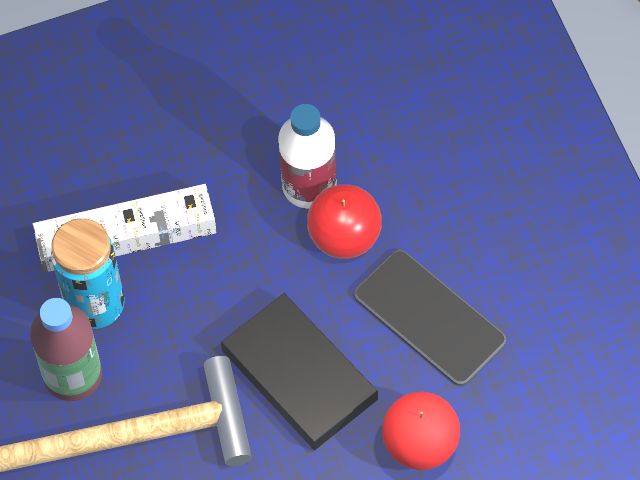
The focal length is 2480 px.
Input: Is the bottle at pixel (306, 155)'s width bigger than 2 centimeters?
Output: yes
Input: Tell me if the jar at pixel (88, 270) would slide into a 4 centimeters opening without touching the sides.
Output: no
